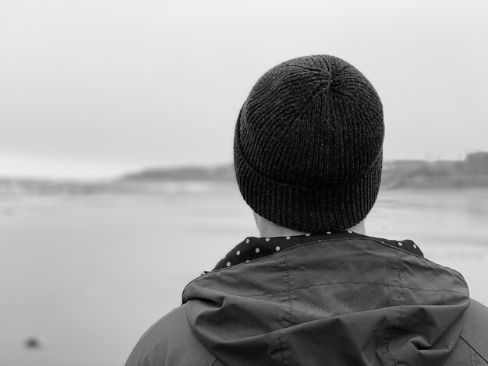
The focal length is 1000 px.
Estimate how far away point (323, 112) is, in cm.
125.2
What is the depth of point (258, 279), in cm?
122.0
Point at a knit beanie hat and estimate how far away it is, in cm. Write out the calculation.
Position in the image: (310, 146)
Edges: (305, 231), (316, 55)
Span in the image = √((316 − 305)² + (231 − 55)²) = 176 px
Real span ≈ 22.5 cm
Distance = focal length × real span ÷ span in the image = 1000 × 22.5 ÷ 176 = 127.8 cm
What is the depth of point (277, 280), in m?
1.212
